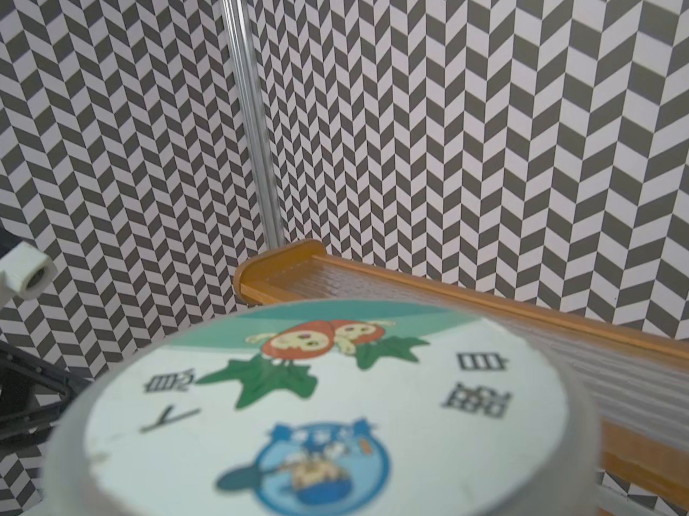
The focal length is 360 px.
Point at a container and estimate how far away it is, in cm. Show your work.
Pixel: (326, 447)
Opposite edges: (50, 448), (597, 448)
Size in pixels = 597 - 50 = 547 px
Actual size ≈ 9.9 cm
Depth = focal length × actual size / size in pixels = 360 × 9.9 / 547 = 6.5 cm
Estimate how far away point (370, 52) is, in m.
0.479
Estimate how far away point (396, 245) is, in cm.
56.3
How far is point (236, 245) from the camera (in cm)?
73.4
